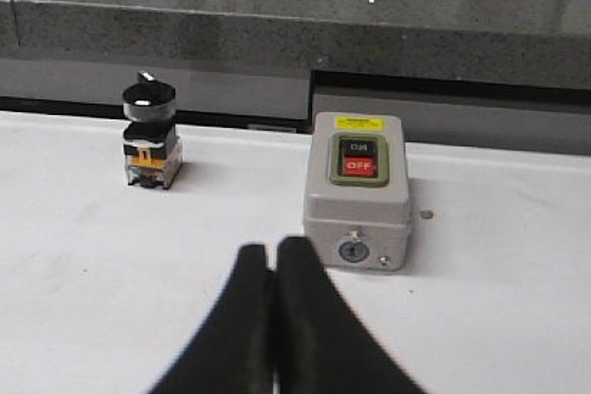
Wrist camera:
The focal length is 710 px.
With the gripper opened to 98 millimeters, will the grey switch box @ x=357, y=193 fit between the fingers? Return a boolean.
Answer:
true
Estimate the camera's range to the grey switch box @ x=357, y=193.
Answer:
Roughly 385 millimeters.
